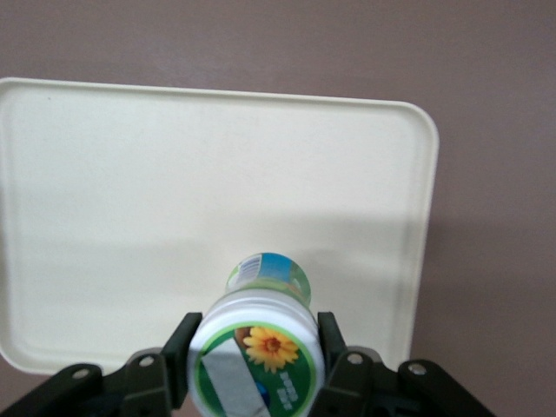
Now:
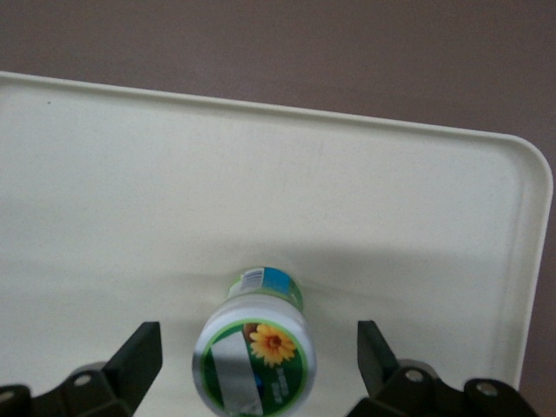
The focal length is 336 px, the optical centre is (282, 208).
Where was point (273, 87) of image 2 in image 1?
[216, 75]
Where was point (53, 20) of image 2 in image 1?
[44, 33]
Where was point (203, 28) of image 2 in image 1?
[159, 31]
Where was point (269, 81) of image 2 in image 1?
[213, 70]
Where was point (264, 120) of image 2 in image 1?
[211, 101]
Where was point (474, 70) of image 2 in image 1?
[375, 50]
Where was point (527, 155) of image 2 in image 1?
[418, 117]
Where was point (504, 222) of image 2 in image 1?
[403, 170]
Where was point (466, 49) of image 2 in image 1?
[367, 33]
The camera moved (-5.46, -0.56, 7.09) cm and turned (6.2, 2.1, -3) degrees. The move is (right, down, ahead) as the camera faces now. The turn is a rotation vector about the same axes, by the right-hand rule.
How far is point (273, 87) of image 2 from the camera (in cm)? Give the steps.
Same point in image 1: (216, 75)
Lens distortion: small
Without the rotation = (216, 75) rotated by (-6.2, -2.1, 3) degrees = (212, 111)
Parallax in x = 212 - 273 = -61 px
Pixels from centre = 212 - 282 = -70 px
Depth = (focal length × move right - pixels from centre × move ahead) / parallax = (336 × (-5.46) - (-70) × 7.09) / (-61) = (-1834.56 - (-496.3)) / (-61) = -1338.26 / (-61) = 21.9 cm
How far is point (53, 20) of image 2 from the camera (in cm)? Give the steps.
Same point in image 1: (44, 33)
Lens distortion: small
Without the rotation = (44, 33) rotated by (-6.2, -2.1, 3) degrees = (46, 61)
Parallax in y = 61 - 20 = 41 px
Pixels from centre = 61 - 208 = -147 px
Depth = (focal length × move down - pixels from centre × move ahead) / parallax = (336 × (-0.56) - (-147) × 7.09) / 41 = (-188.16 - (-1042.23)) / 41 = 854.07 / 41 = 20.8 cm
